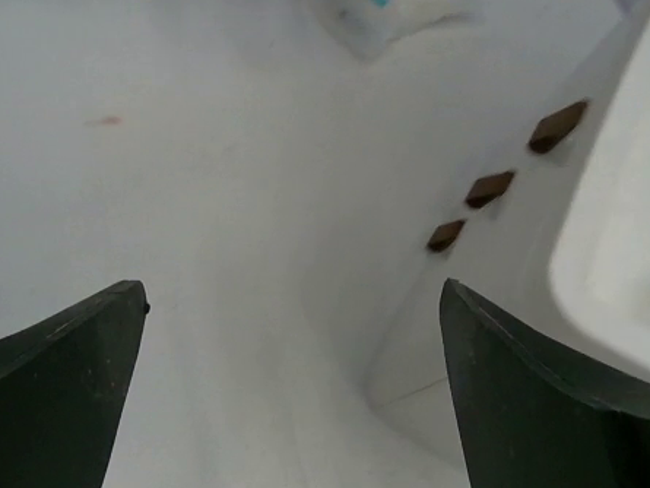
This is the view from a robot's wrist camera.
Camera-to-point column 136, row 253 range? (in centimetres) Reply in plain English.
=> The distance from the camera to point column 136, row 253 is 43.6cm.
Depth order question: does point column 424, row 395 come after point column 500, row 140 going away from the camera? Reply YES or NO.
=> NO.
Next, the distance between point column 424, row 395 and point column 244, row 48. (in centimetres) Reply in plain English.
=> A straight line from point column 424, row 395 to point column 244, row 48 would be 35.8cm long.
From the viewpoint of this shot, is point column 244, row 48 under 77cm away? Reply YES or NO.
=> YES.
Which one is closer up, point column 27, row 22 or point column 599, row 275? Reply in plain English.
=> Checking point column 27, row 22 against point column 599, row 275, the one with less depth is point column 599, row 275.
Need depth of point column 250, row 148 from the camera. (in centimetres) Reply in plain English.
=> Point column 250, row 148 sits 49.3cm from the camera.
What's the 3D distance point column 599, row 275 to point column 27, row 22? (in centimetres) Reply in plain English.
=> The actual distance between point column 599, row 275 and point column 27, row 22 is close to 50.7cm.
